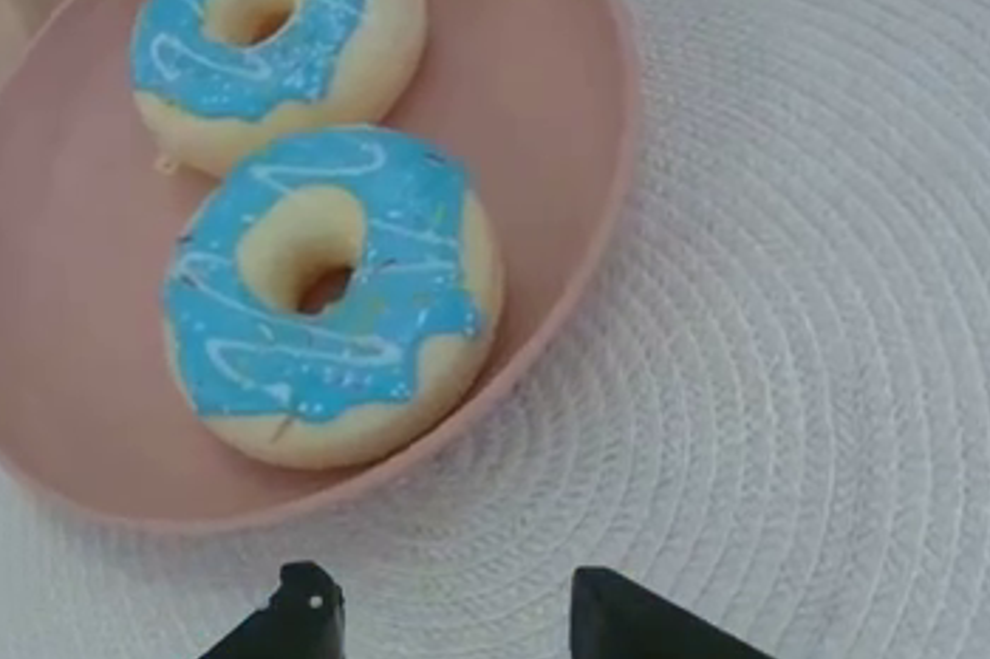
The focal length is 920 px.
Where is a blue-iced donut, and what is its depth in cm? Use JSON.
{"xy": [275, 46], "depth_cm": 22.9}
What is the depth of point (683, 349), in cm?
20.4
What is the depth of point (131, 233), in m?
0.26
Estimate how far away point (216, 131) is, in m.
0.23
